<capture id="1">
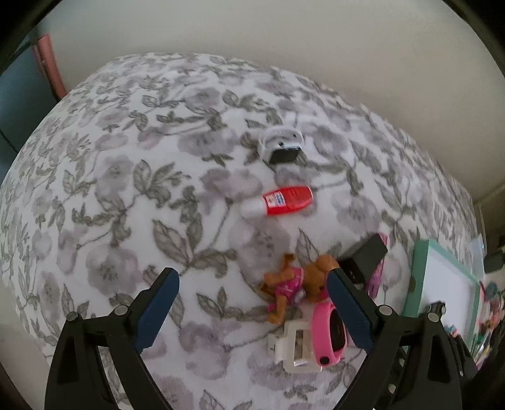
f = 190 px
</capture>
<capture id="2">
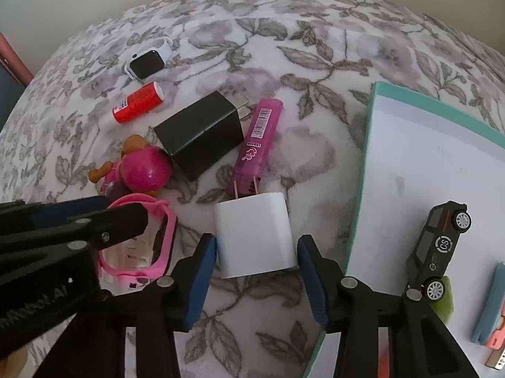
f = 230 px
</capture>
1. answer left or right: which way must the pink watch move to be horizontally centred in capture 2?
right
